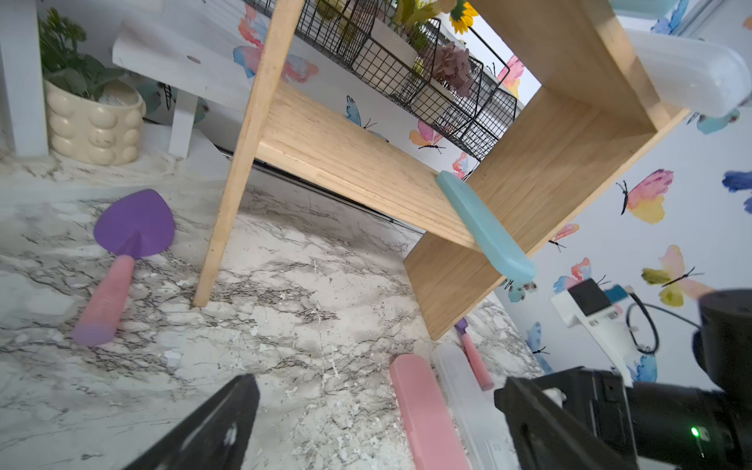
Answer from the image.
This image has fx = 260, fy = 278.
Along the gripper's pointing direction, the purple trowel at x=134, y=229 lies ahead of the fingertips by 23 centimetres.
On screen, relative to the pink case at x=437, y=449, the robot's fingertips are higher.
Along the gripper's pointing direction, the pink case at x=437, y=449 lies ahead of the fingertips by 12 centimetres.
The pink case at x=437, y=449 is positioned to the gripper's right.
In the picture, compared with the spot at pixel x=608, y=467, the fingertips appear higher.
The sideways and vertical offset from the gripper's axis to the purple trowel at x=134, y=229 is 30 centimetres left and 5 centimetres down.
